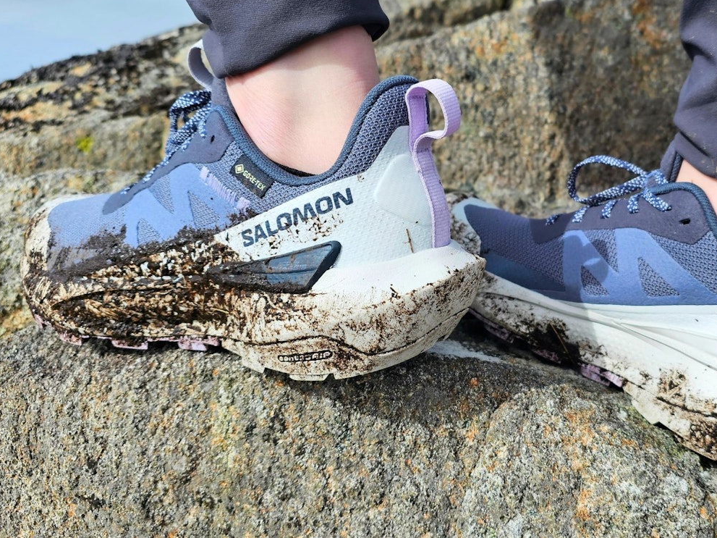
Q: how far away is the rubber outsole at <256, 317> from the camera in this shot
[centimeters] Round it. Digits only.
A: 46
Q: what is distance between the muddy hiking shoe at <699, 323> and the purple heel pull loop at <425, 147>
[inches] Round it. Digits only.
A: 8
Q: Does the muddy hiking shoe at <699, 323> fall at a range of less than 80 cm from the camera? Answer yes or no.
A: yes
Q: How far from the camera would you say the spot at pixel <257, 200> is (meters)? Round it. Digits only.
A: 0.46
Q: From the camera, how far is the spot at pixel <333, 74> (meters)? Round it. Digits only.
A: 0.45
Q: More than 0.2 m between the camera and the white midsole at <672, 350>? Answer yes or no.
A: yes
